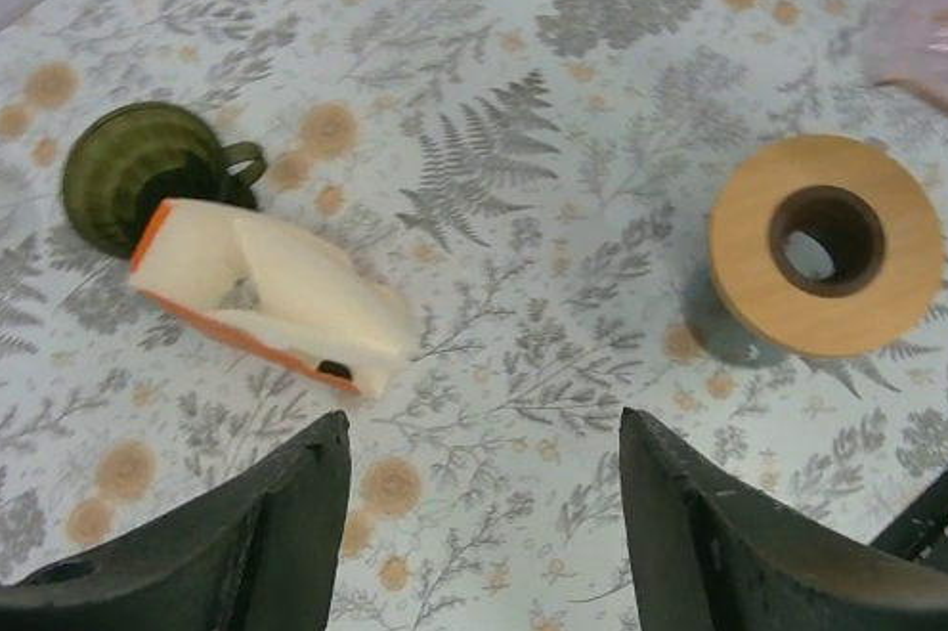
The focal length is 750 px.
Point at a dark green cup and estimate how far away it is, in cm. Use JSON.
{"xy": [148, 152], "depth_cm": 49.7}
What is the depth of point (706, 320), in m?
0.521
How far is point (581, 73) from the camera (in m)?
0.564
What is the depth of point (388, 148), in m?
0.554
